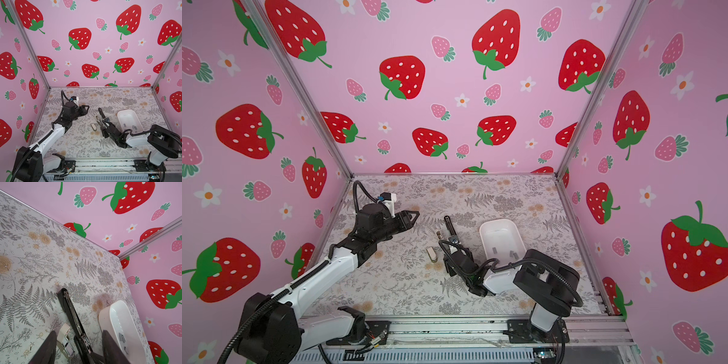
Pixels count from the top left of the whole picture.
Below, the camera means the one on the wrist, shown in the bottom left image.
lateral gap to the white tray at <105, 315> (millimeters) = right by 96
